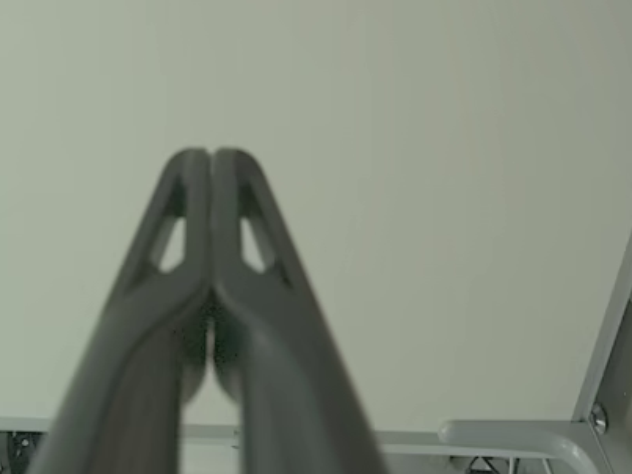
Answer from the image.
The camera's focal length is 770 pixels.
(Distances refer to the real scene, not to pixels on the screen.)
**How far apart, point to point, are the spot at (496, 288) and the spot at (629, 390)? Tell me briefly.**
That's roughly 11.5 in.

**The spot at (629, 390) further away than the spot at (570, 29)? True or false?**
true

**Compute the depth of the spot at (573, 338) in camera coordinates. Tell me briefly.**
Roughly 38.9 in from the viewpoint.

